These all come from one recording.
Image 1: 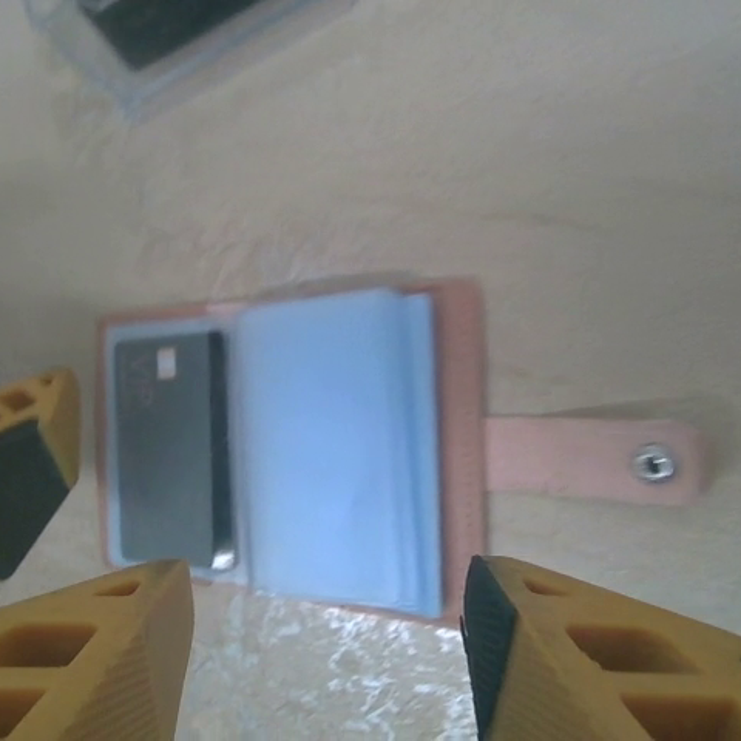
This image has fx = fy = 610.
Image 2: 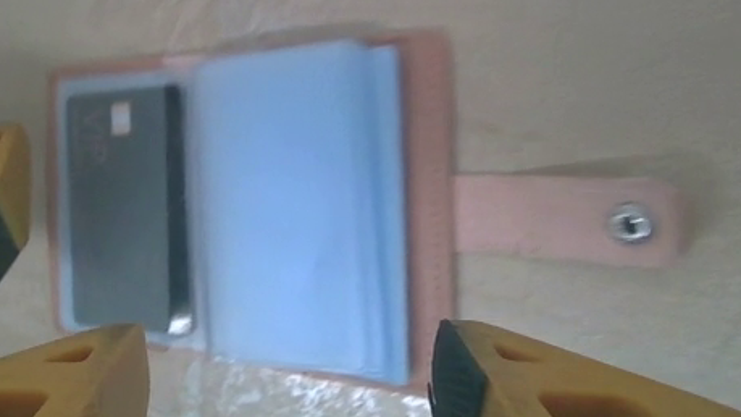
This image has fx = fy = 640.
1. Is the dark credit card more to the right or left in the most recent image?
left
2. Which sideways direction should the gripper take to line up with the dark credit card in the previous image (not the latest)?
left
